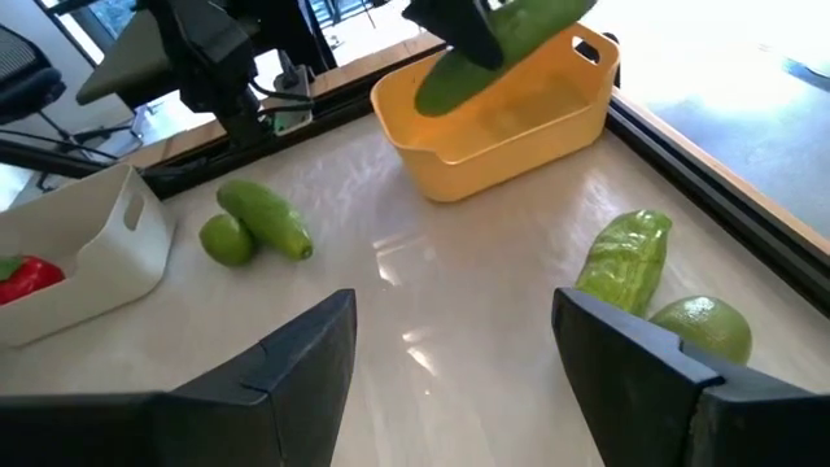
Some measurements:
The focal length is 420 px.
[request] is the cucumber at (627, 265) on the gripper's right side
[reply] yes
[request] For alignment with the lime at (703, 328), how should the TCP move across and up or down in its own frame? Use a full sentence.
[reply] The alignment correction needed for the lime at (703, 328) in the tool frame is 5.4 inches to the right and 2.7 inches down.
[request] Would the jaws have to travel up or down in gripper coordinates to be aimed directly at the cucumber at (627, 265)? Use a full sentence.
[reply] In the gripper's own frame, the vertical direction toward the cucumber at (627, 265) is down.
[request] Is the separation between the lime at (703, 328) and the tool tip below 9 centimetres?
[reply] no
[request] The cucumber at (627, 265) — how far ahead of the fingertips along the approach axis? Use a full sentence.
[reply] The gripper's remaining advance to be level with the cucumber at (627, 265) is 5.4 inches.
